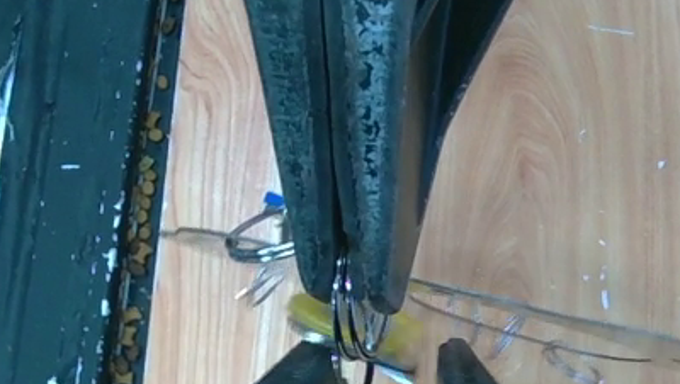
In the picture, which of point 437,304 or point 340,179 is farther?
point 437,304

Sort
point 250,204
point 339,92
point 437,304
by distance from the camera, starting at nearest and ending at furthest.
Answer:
point 339,92 < point 437,304 < point 250,204

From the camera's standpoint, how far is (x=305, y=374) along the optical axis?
11.6 centimetres

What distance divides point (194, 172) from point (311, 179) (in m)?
0.284

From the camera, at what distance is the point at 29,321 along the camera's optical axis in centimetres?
35.5

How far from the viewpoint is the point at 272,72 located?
0.084 meters

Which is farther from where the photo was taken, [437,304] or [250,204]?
[250,204]

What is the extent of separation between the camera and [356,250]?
0.300 feet

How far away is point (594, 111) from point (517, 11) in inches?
2.48

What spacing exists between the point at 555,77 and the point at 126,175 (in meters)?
0.213

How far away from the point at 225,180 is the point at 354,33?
28.7cm

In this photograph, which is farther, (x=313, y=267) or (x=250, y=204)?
(x=250, y=204)

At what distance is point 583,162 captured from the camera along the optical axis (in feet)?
1.114

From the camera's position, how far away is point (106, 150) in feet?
1.220

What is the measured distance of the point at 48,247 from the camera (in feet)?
1.190

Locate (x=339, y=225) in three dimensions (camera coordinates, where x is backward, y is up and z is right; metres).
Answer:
(-0.091, -0.004, 0.000)

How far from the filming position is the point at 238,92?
1.215 ft

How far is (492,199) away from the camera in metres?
0.341

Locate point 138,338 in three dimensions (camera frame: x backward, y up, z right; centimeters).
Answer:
(-35.0, -7.0, -9.4)

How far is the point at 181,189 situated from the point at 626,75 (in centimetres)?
22.2

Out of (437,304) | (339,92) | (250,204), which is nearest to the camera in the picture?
(339,92)

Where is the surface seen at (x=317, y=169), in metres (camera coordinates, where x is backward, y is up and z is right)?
(-0.087, 0.003, -0.002)

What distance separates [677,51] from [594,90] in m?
0.046
